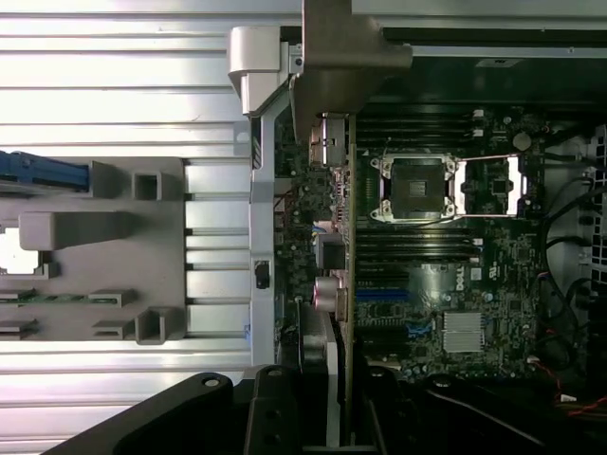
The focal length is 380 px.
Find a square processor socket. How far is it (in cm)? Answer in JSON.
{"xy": [415, 194], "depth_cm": 40.3}
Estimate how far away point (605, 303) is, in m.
0.361
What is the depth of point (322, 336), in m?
0.125
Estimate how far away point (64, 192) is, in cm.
37.4
